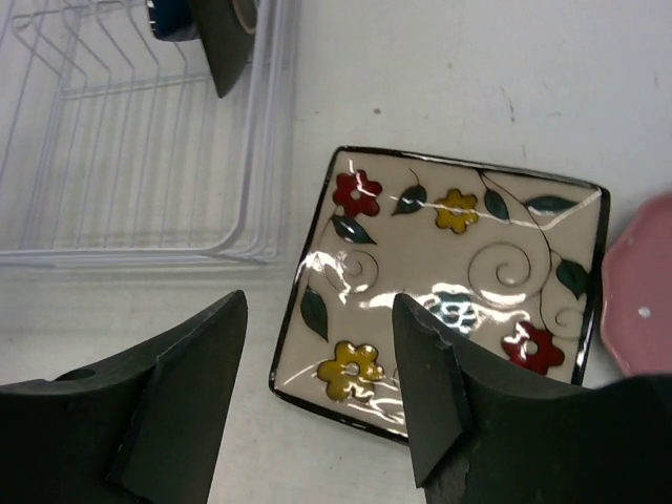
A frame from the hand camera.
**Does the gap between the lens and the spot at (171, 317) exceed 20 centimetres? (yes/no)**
yes

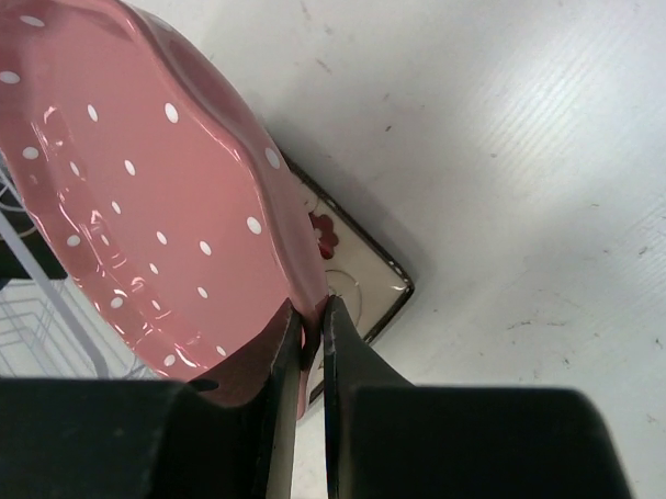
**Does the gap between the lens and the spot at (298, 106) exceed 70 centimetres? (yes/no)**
no

